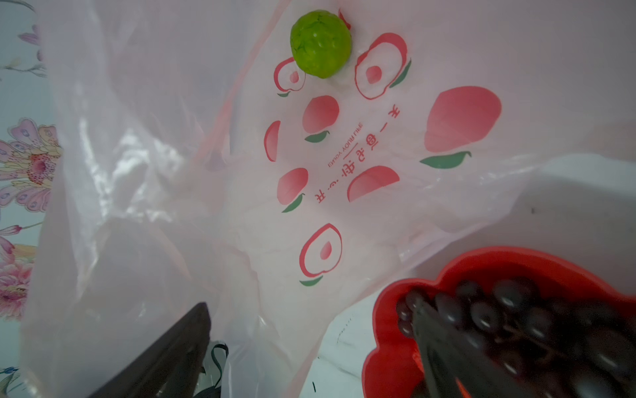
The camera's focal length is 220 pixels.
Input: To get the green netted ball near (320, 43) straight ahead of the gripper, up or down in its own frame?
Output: Up
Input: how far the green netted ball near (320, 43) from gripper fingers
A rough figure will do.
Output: Around 10 inches
